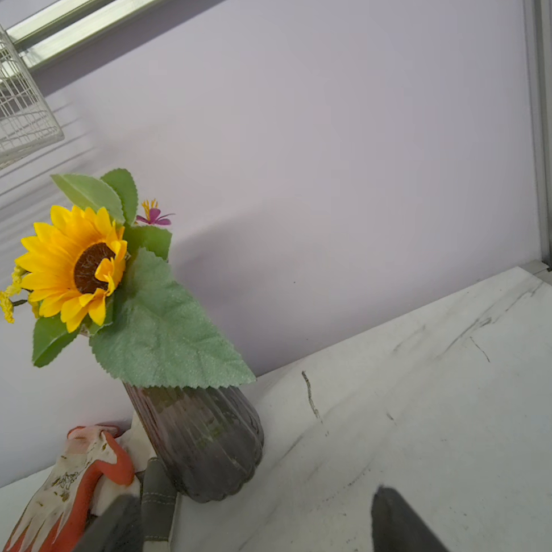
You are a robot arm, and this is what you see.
### If a hand at the photo's centre retreats from the orange-and-white glove at pixel <72, 492>, does it go right or left?
a. left
b. right
b.

### Suppose someone mistakenly exchanged the positions of the dark ribbed vase at pixel <203, 444> and the orange-and-white glove at pixel <72, 492>. Would the orange-and-white glove at pixel <72, 492> end up on the right or left of the dark ribbed vase at pixel <203, 444> from this camera's view?
a. left
b. right
b.

